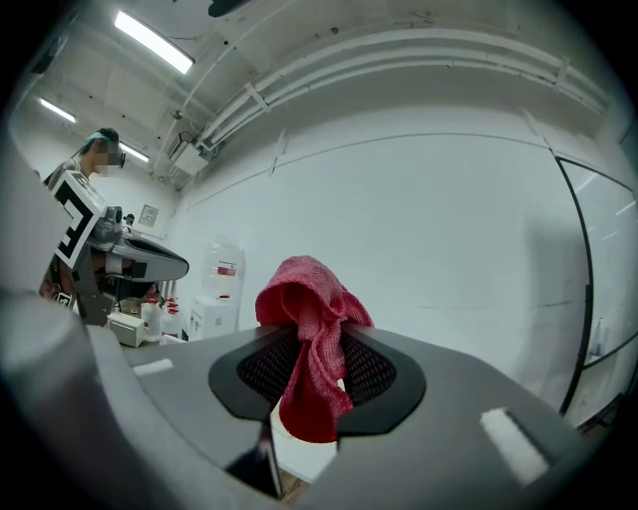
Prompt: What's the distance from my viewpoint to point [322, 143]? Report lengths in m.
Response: 1.13 metres

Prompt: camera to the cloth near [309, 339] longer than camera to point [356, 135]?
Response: Nope

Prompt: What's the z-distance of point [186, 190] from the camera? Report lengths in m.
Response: 3.25 metres

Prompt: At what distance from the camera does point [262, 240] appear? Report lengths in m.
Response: 1.16 metres

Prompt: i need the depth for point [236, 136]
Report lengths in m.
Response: 2.25 metres

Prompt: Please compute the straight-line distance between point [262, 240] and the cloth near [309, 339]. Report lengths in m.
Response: 1.17 metres

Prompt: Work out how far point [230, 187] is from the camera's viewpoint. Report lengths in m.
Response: 1.72 metres

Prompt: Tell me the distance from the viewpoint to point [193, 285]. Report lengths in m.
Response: 1.67 metres

